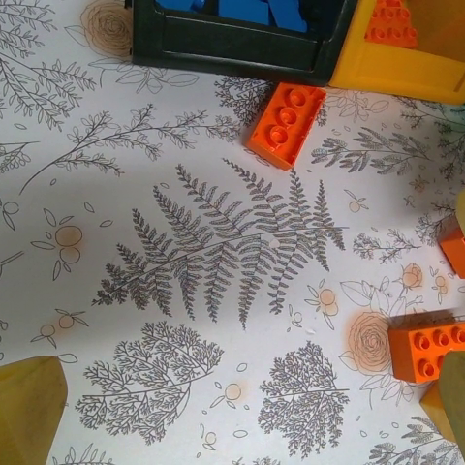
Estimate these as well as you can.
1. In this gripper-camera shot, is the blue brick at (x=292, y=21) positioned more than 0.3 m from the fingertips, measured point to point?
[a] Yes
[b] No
b
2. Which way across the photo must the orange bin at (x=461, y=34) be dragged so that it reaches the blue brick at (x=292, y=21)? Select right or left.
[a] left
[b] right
a
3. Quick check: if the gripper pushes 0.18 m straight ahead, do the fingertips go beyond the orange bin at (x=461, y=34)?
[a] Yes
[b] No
b
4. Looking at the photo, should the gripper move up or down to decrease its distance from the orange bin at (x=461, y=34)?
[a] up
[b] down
a
